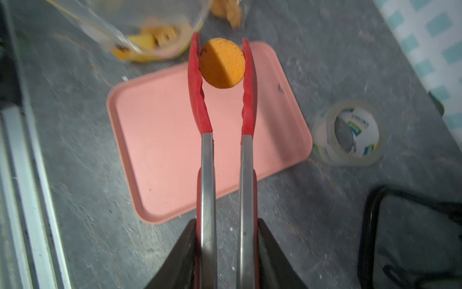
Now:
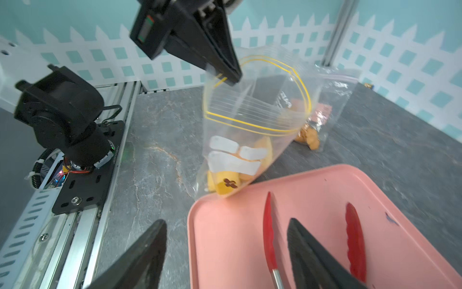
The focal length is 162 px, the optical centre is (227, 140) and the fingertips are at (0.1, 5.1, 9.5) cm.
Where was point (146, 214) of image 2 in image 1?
[70, 106]
